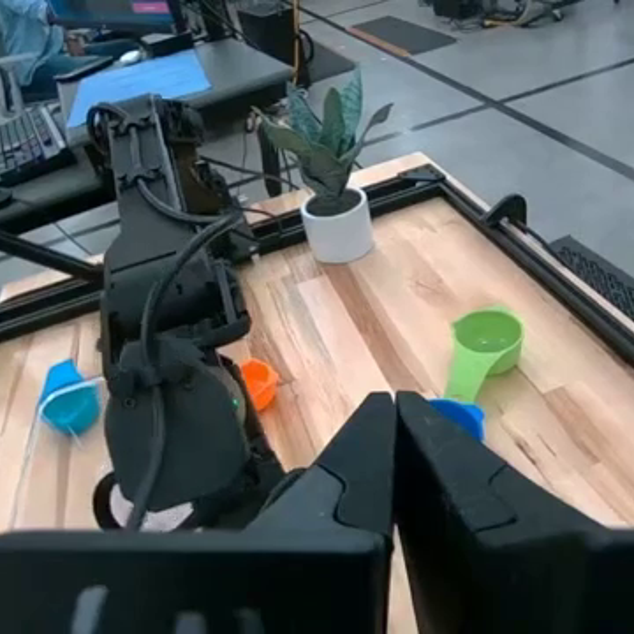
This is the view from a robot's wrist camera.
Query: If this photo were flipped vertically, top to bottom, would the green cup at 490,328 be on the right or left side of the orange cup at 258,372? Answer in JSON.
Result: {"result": "right"}
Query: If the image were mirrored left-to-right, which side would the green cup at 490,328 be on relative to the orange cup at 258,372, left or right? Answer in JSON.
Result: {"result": "left"}
